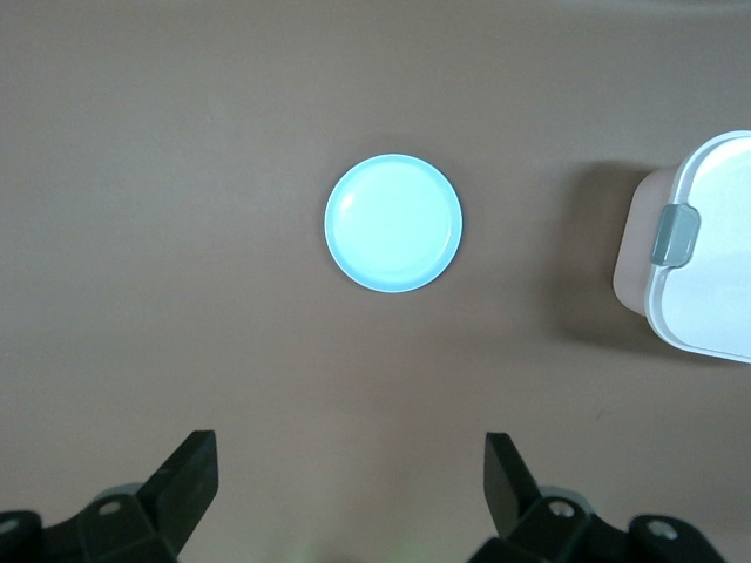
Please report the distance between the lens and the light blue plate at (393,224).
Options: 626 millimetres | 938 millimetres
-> 626 millimetres
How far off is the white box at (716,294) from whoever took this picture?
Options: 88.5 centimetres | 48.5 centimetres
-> 48.5 centimetres
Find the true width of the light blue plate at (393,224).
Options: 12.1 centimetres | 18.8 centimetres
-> 18.8 centimetres
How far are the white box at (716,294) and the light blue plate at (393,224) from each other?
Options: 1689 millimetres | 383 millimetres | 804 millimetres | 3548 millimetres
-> 383 millimetres
